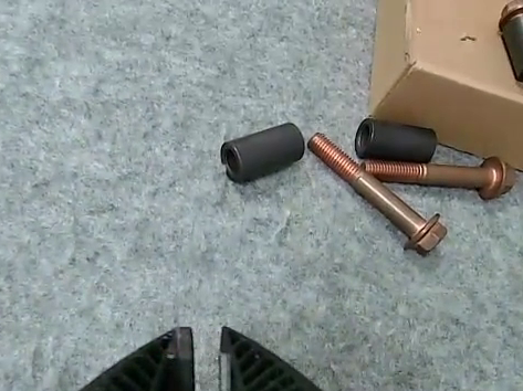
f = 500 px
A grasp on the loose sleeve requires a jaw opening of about 2.0 cm.
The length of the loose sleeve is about 3.9 cm.
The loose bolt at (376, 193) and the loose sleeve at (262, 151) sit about 5.5 cm from each other.
